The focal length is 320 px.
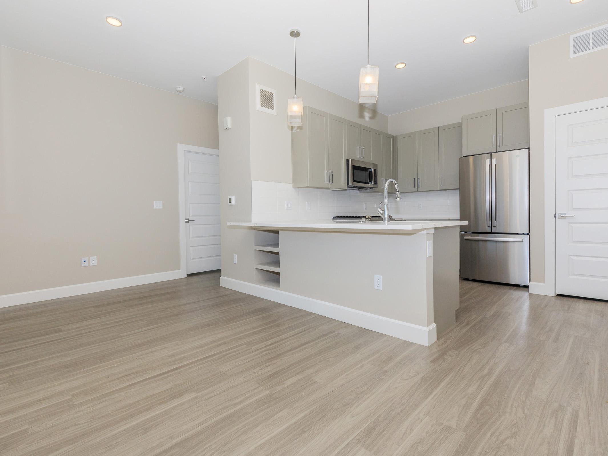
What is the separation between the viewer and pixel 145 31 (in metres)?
3.36

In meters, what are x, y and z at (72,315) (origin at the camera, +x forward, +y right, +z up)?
(3.29, -2.33, -0.88)

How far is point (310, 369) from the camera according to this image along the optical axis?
2.01 meters

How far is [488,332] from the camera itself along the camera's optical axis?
251 centimetres

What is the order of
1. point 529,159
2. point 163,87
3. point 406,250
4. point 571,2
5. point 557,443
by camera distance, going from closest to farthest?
point 557,443
point 406,250
point 571,2
point 529,159
point 163,87

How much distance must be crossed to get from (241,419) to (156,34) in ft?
12.2

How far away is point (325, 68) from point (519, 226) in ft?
10.6

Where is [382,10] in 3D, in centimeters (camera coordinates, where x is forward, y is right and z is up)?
(298, 75, 206)

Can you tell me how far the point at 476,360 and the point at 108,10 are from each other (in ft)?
13.9

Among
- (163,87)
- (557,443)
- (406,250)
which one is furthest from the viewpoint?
(163,87)

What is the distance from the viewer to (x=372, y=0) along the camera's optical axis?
9.38ft

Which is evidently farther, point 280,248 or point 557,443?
point 280,248

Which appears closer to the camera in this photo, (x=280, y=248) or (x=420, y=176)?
(x=280, y=248)

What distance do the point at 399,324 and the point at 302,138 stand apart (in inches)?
110

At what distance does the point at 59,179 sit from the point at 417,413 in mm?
4608

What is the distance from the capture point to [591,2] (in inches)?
111

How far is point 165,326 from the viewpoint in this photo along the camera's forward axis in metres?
2.90

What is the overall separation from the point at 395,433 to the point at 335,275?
1.61 meters

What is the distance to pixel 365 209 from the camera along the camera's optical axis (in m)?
5.97

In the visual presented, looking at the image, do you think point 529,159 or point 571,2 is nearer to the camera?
point 571,2

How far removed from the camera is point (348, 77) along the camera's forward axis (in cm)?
443

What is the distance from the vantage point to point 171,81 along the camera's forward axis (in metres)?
4.55

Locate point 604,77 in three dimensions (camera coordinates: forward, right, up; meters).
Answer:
(3.15, 3.08, 1.54)
